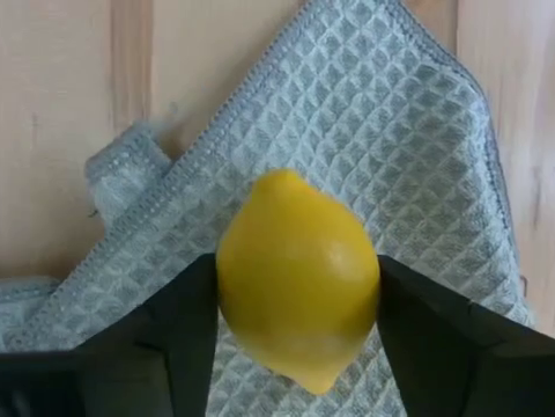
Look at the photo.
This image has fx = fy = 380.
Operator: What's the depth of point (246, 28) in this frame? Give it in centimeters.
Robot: Approximately 12.0 cm.
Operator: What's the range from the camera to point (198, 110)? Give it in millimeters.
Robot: 122 mm from the camera.
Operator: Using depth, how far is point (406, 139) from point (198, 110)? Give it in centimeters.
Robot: It's about 7.2 cm.
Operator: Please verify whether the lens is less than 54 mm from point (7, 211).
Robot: No
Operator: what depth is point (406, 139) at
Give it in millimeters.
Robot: Maybe 132 mm.
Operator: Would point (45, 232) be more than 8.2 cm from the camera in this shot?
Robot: Yes
